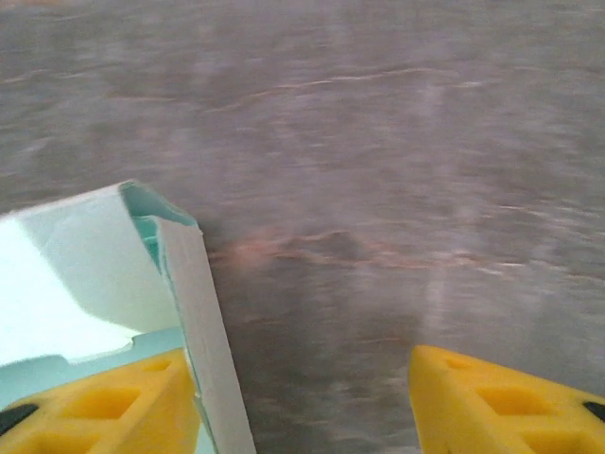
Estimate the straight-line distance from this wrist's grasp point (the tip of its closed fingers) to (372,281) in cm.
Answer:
3.7

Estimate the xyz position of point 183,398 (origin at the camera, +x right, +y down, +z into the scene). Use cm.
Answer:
(-2.6, 3.7, 7.8)

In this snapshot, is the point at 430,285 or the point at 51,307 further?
the point at 430,285

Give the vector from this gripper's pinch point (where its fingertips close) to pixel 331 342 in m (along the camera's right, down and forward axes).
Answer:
(0.008, 0.003, 0.024)

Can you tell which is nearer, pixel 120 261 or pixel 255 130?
pixel 120 261

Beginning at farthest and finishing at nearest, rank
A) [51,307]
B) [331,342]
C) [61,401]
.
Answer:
1. [331,342]
2. [51,307]
3. [61,401]

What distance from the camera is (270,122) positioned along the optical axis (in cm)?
12.4

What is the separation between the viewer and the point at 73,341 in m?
0.09

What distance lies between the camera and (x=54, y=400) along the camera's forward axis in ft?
0.21

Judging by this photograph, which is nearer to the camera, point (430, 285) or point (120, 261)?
point (120, 261)

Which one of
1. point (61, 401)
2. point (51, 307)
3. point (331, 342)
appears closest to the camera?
point (61, 401)

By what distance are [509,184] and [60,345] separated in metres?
0.14

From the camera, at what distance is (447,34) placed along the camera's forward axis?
127 millimetres

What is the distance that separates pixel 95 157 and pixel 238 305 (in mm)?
69

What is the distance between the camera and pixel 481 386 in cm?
7.0

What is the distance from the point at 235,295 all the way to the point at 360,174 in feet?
0.19

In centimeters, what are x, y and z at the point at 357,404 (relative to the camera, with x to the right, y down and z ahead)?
(1.6, 5.7, 11.6)

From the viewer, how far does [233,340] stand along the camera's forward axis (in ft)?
0.39

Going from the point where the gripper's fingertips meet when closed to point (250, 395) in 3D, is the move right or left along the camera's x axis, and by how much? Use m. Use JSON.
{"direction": "left", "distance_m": 0.018}

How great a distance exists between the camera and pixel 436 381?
2.98 inches

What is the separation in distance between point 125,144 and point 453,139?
0.11 m

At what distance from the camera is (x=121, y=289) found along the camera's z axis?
88 millimetres

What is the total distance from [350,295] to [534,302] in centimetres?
5.9

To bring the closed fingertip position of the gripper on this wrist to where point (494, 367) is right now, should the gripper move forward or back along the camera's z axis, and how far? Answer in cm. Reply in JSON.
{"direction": "back", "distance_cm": 1.7}

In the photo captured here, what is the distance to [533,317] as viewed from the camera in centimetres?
11.8

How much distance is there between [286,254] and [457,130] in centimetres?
7.0

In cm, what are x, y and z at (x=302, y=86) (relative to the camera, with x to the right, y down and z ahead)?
(-0.1, -4.7, 12.5)
